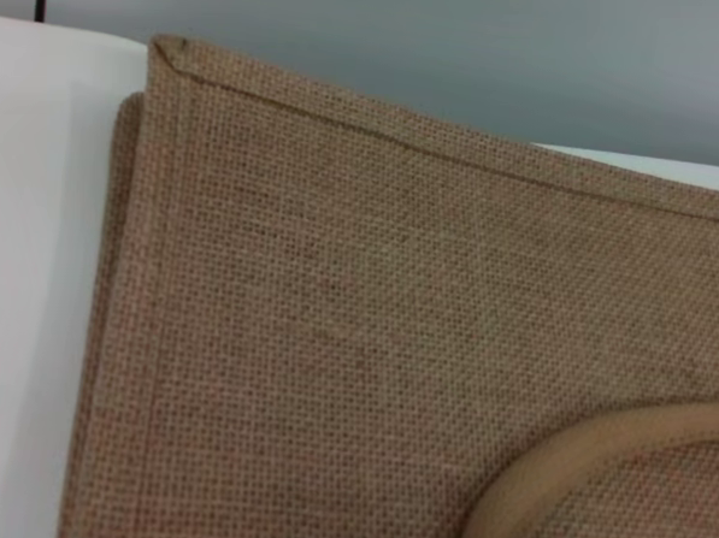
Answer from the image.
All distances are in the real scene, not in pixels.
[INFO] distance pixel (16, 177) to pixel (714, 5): 0.28 m
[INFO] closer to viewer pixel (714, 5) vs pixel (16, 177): pixel (16, 177)
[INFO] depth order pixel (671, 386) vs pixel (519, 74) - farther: pixel (519, 74)
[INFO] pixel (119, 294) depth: 0.19 m
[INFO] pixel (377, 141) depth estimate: 0.25 m
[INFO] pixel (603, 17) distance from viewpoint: 0.30 m
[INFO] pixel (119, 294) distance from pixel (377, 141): 0.11 m
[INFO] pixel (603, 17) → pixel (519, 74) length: 0.04 m
